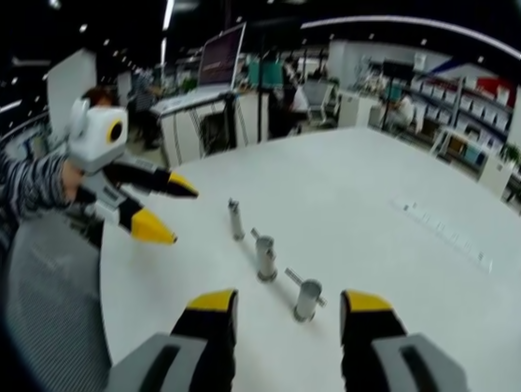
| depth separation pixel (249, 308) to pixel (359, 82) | 386.2 cm. |
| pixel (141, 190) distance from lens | 24.4 cm. |
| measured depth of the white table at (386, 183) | 43.4 cm. |
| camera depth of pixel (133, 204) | 14.3 cm. |
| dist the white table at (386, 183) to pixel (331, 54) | 598.0 cm. |
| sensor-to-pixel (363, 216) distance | 33.3 cm. |
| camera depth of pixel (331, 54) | 442.5 cm. |
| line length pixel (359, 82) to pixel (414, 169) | 502.4 cm. |
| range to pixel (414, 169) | 50.5 cm. |
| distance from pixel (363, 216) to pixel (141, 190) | 37.6 cm. |
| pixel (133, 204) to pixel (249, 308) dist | 17.0 cm. |
